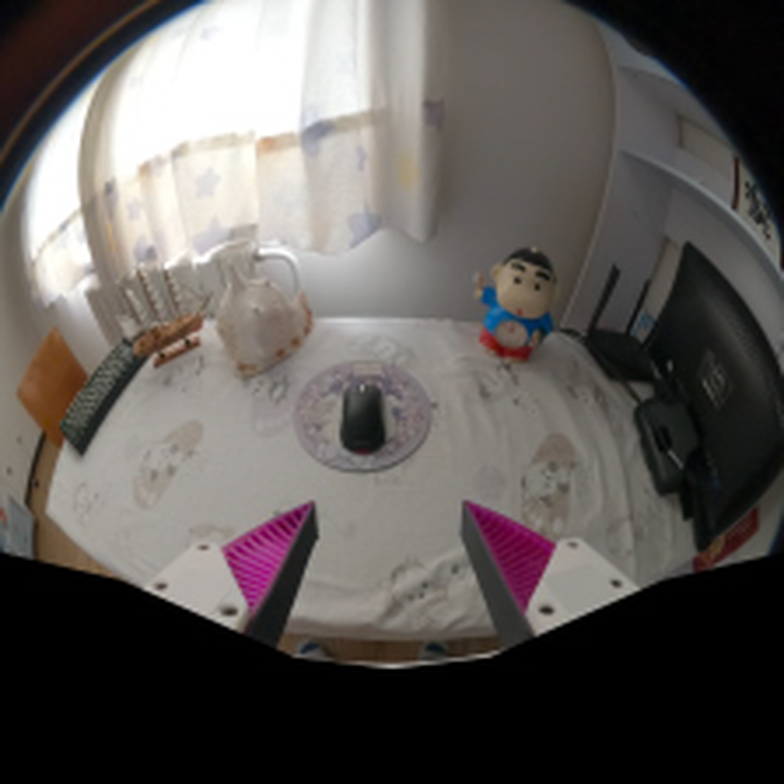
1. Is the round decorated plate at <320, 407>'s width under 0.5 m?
Yes.
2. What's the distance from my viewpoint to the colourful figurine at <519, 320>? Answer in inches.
20.5 in.
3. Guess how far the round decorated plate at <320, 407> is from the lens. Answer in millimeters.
502 mm.
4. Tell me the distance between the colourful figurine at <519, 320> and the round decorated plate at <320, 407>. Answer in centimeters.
38.8 cm.
